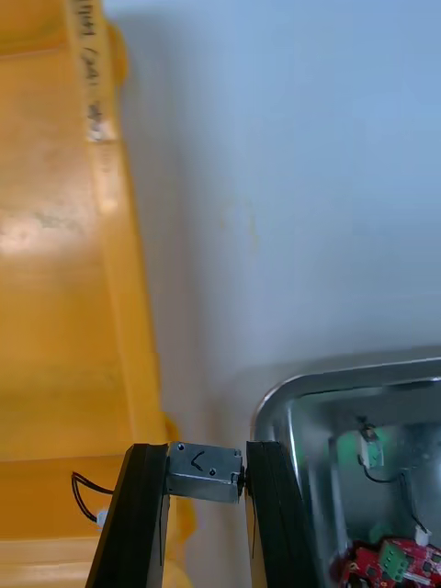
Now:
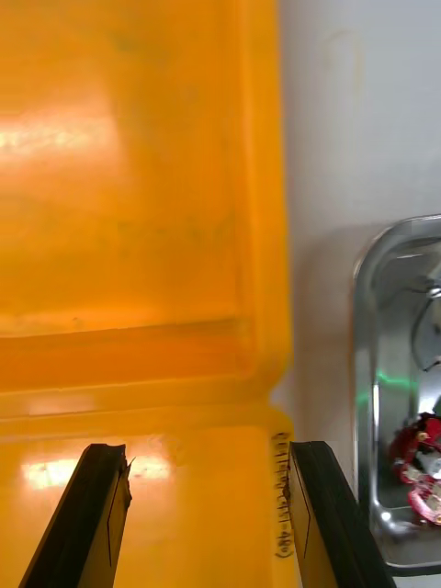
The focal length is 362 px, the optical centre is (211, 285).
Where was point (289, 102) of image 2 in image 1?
[197, 263]
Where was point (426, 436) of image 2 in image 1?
[359, 569]
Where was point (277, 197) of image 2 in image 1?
[154, 384]
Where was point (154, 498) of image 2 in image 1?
out of view
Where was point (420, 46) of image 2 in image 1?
[312, 212]
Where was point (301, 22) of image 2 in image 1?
[202, 197]
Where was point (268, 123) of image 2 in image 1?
[141, 325]
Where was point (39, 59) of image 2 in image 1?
out of view
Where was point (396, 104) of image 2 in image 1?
[296, 261]
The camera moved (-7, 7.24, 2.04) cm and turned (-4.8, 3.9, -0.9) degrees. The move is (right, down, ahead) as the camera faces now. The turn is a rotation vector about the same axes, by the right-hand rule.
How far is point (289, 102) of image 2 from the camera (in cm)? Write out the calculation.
In image 1: (197, 263)
Lens distortion: small
Corrected for the turn = (197, 263) rotated by (4.8, -3.9, 0.9) degrees = (173, 232)
Shift in y = 232 - 102 = 130 px
Pixels from centre = 232 - 285 = -53 px
Depth = (focal length * move down - pixels from centre * move ahead) / shift = (362 * 7.24 - (-53) * 2.04) / 130 = (2620.88 - (-108.12)) / 130 = 2729 / 130 = 21.0 cm
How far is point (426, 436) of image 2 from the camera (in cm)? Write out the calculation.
In image 1: (359, 569)
Lens distortion: too large to triangulate
Depth by eye ≈ 25.6 cm
